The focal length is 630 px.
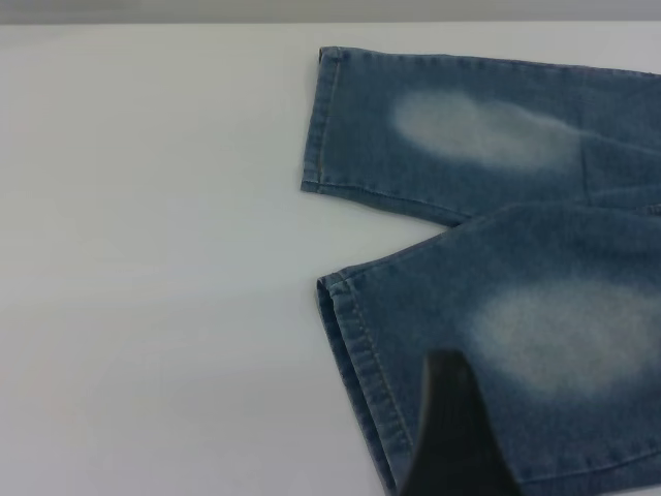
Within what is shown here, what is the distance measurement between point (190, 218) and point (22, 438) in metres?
0.207

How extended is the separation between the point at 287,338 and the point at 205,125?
243 mm

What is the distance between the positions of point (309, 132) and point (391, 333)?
22.8 cm

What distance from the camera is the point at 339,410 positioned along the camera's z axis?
436mm

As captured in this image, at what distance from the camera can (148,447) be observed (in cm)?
41.3

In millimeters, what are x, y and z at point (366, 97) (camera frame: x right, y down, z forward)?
(29, -157, 631)

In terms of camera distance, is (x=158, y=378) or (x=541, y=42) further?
(x=541, y=42)

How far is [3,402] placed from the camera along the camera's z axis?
0.424 meters

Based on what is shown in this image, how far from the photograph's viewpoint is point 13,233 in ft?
1.667

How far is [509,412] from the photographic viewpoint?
1.455 feet

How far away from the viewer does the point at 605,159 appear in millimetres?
597

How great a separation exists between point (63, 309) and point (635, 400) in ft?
1.373

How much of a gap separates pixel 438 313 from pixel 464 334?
0.025 meters

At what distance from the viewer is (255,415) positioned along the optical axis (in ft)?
1.411

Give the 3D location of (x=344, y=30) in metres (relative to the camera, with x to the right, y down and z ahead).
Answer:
(0.008, -0.251, 0.709)

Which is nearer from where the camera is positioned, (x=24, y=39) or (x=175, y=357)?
(x=175, y=357)

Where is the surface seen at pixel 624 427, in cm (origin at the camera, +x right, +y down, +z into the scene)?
(19.8, 11.9, 44.0)

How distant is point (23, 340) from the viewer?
0.453 m

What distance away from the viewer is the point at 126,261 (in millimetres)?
500

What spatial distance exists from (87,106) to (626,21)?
0.623 metres

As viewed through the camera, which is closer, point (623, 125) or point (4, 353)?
point (4, 353)
